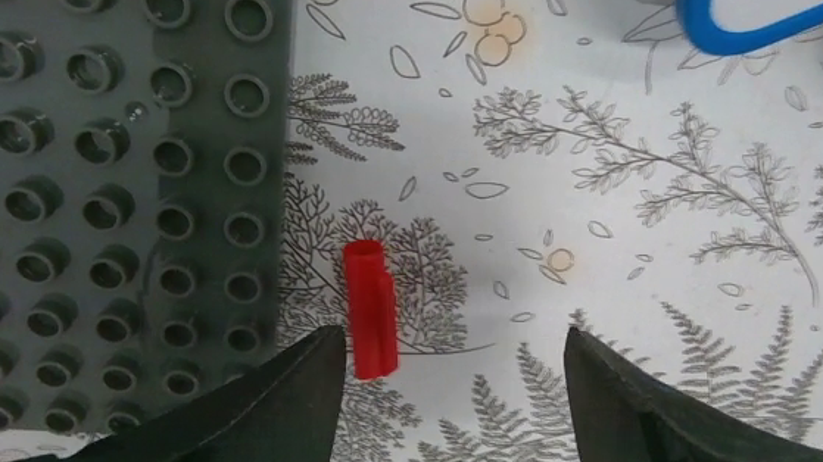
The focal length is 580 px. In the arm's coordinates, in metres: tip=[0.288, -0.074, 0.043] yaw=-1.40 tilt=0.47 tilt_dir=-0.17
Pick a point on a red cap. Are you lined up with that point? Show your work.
Red cap: at (370, 308)
Where the gripper would land: (442, 299)
Offset right in the picture ~ -0.021 m
Offset up in the picture ~ 0.003 m
Picture right, in the arm's axes = (cos(yaw), sin(yaw)) = (cos(-1.40), sin(-1.40)) = (0.170, -0.985)
Picture up, in the arm's axes = (-sin(yaw), cos(yaw)) = (0.985, 0.170)
Move = offset right * picture right + offset up * picture up = -0.021 * (0.170, -0.985) + 0.003 * (0.985, 0.170) = (-0.001, 0.021) m
Goal = tip + move = (0.288, -0.074) + (-0.001, 0.021) = (0.287, -0.053) m
Distance to move = sqrt((-0.001)**2 + 0.021**2) = 0.021 m
Lined up (within 0.02 m)? 0.021 >= 0.02, so no
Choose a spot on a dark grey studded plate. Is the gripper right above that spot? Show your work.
Dark grey studded plate: at (133, 178)
Where the gripper would land: (442, 299)
Offset right in the picture ~ -0.074 m
Offset up in the picture ~ 0.042 m
Picture right, in the arm's axes = (cos(yaw), sin(yaw)) = (cos(-1.40), sin(-1.40)) = (0.170, -0.985)
Picture up, in the arm's axes = (-sin(yaw), cos(yaw)) = (0.985, 0.170)
Move = offset right * picture right + offset up * picture up = -0.074 * (0.170, -0.985) + 0.042 * (0.985, 0.170) = (0.029, 0.080) m
Goal = tip + move = (0.288, -0.074) + (0.029, 0.080) = (0.317, 0.006) m
Distance to move = sqrt(0.029**2 + 0.080**2) = 0.085 m
Lined up (within 0.02 m)? 0.085 >= 0.02, so no
